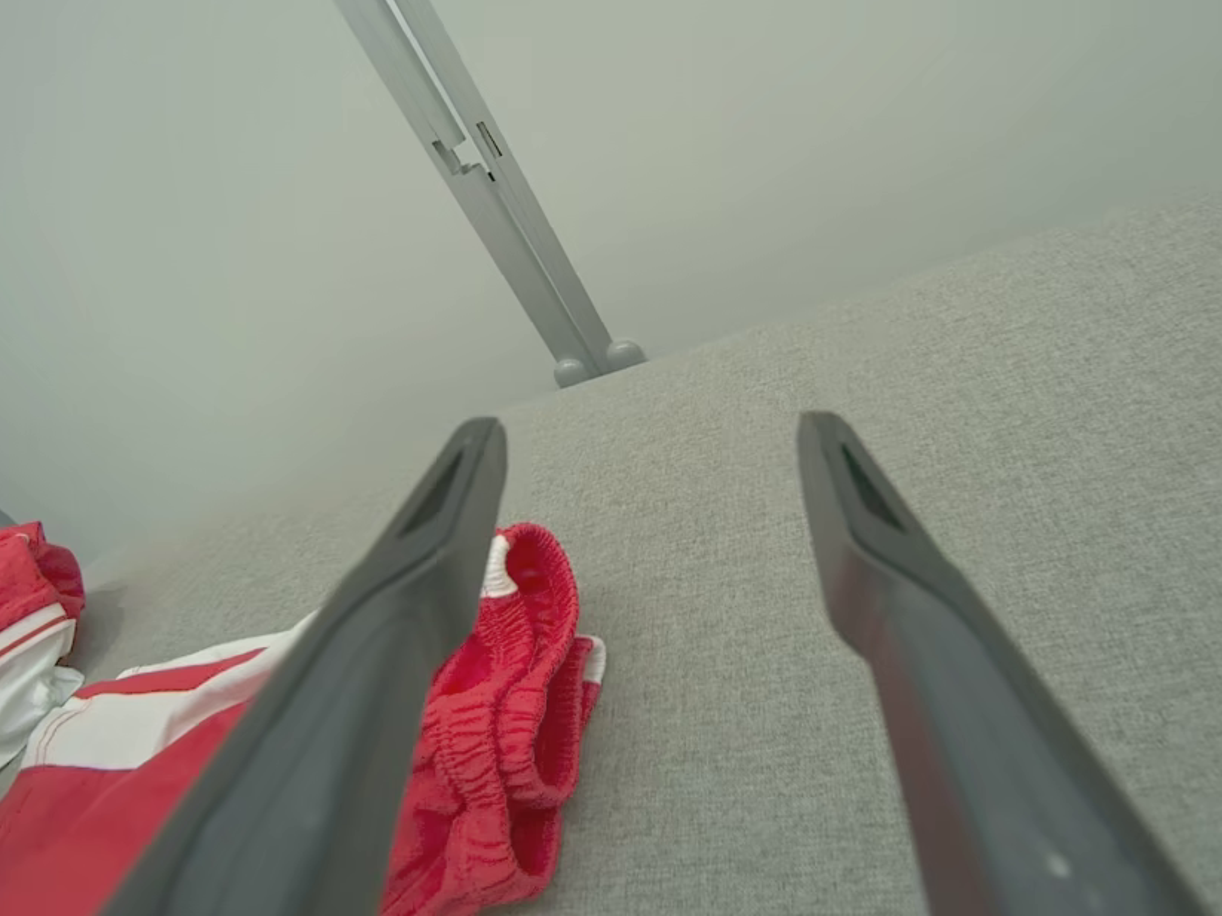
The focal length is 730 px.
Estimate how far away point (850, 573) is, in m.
0.085
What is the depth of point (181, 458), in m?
1.007
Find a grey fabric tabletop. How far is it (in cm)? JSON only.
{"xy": [1160, 441], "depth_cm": 25.0}
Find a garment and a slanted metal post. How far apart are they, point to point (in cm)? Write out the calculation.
Garment: pixel (524, 725), depth ≈ 22.2 cm
Slanted metal post: pixel (449, 128), depth ≈ 69.7 cm
Offset in the image plane ≈ 37.1 cm
Depth offset = 69.7 − 22.2 = 47.5 cm
Distance = √(offset in the image plane² + depth offset²) = √(37.1² + 47.5²) = 60.3 cm
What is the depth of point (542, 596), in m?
0.270
